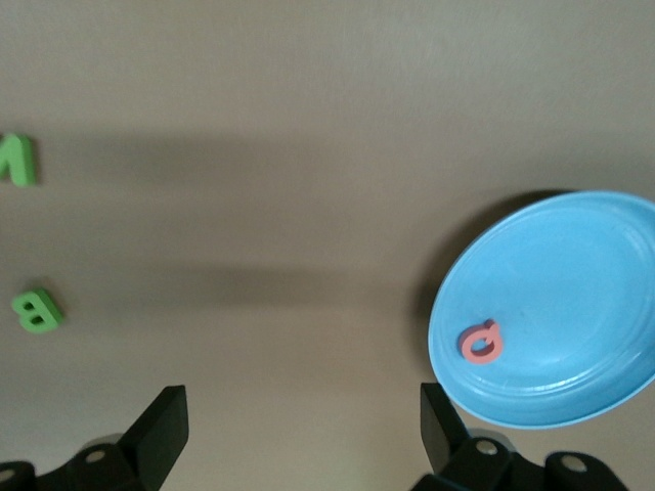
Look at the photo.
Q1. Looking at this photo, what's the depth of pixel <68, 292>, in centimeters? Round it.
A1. I'd estimate 29 centimeters.

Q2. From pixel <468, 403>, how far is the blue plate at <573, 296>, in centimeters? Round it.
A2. Around 12 centimeters, point to point.

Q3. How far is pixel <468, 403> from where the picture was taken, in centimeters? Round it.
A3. The depth is 32 centimeters.

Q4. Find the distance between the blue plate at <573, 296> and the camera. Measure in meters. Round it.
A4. Its depth is about 0.30 meters.

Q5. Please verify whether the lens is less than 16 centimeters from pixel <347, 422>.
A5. No.

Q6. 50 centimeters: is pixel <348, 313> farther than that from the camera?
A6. No.

